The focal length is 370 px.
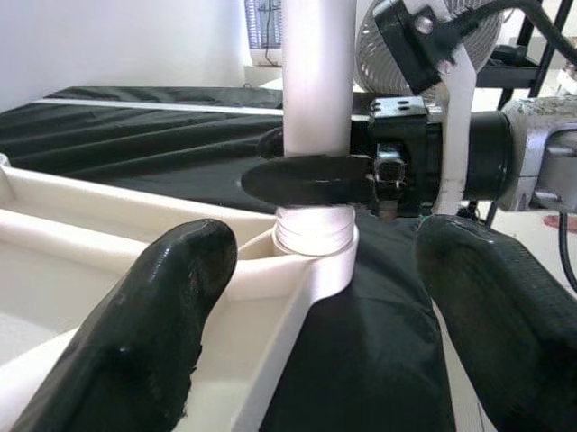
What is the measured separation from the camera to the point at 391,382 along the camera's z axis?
21.0 centimetres

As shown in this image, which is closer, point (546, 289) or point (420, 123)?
point (546, 289)

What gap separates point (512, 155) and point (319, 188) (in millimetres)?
91

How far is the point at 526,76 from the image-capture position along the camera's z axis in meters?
0.842

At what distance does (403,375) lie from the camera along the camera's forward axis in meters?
0.213

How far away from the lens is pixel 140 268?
2.72 inches

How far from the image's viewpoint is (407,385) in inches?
8.17

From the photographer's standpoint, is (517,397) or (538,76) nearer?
(517,397)

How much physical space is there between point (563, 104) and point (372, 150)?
8.4 centimetres

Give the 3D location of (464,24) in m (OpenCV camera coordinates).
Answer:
(0.071, -0.077, 0.150)

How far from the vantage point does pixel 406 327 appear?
0.787 ft

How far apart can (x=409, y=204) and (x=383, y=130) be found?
0.131 ft

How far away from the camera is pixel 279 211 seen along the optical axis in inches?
8.47

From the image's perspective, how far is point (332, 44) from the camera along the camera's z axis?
0.580 ft

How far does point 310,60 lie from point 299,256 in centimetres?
10.6

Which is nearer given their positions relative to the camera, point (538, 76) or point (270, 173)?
point (270, 173)

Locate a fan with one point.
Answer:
(379,54)

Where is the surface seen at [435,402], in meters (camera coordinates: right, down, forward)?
(0.078, 0.104, 0.198)
